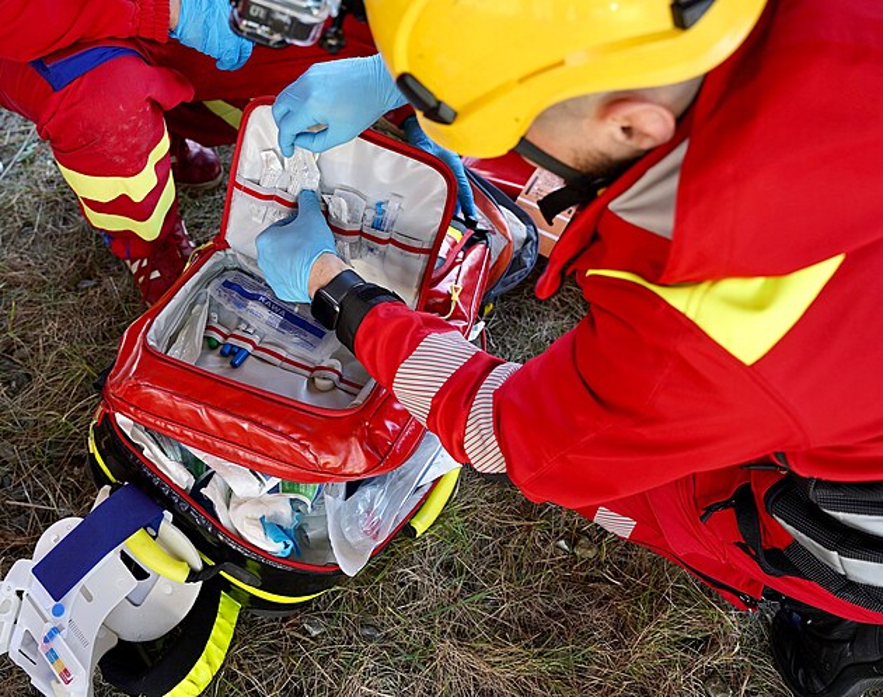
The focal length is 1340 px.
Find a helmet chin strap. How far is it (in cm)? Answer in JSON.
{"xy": [572, 180], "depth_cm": 131.5}
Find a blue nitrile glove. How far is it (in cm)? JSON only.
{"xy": [334, 103], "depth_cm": 160.5}
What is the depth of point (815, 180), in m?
1.18
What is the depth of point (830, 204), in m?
1.19
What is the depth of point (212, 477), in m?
1.66
